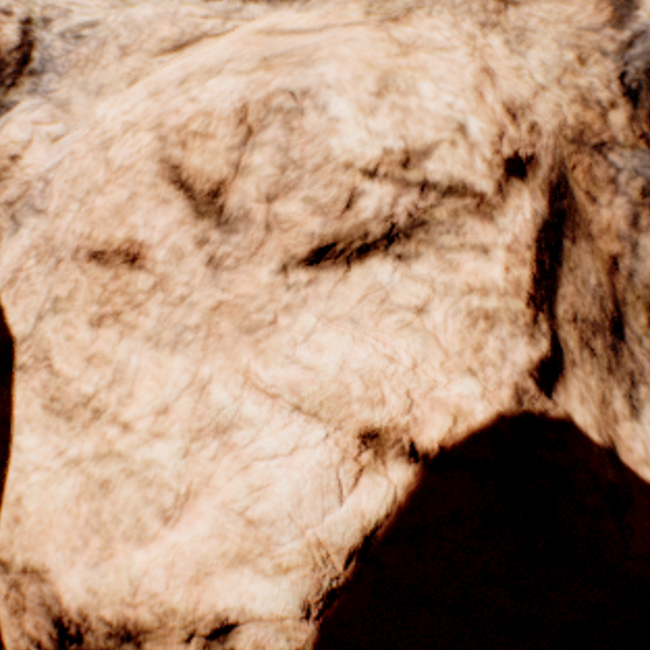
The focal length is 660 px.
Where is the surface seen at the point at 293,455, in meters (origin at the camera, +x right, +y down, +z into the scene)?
(-0.10, 0.41, 2.12)

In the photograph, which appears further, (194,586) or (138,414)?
(138,414)

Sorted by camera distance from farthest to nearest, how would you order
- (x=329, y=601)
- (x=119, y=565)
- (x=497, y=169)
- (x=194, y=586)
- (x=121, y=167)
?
1. (x=121, y=167)
2. (x=497, y=169)
3. (x=119, y=565)
4. (x=194, y=586)
5. (x=329, y=601)

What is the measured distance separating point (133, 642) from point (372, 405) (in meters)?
1.16

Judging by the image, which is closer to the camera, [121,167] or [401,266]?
[401,266]

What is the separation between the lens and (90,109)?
4.31 m

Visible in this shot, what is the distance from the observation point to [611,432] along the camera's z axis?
253 cm

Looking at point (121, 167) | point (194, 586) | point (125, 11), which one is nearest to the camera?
point (194, 586)

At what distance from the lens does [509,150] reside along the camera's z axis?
8.56ft

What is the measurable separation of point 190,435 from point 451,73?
1.72 metres

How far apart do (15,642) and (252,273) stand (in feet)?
5.90

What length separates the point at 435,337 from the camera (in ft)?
7.19

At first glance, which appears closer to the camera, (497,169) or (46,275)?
(497,169)

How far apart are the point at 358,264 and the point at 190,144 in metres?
0.97

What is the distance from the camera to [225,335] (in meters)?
2.40

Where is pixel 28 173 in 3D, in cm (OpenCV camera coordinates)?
(-178, -91, 392)

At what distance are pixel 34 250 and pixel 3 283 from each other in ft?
0.90

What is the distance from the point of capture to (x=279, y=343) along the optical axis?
7.49 feet

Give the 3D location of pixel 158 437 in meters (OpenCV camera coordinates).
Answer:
(-0.61, 0.41, 2.44)

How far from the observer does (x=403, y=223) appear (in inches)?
92.5

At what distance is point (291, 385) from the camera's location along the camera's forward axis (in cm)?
220

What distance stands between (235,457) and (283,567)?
1.24 feet

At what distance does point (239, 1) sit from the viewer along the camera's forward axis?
4.54 m
